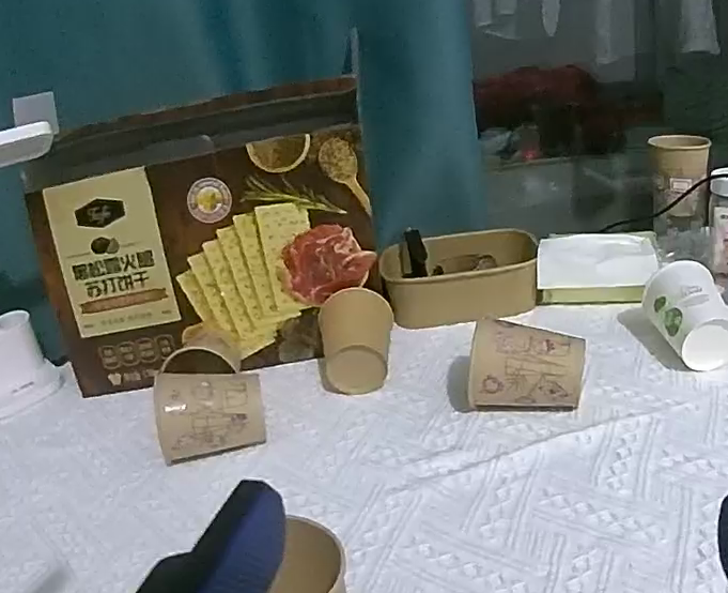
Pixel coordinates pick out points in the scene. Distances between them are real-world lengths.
the point at column 129, row 511 / the point at column 371, row 13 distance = 50.6cm
farther item, the point at column 371, row 13 vs the point at column 121, row 557 = the point at column 371, row 13
deeper object, the point at column 210, row 179 vs the point at column 129, row 511 = the point at column 210, row 179
camera-to-point at column 383, row 145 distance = 68.6cm
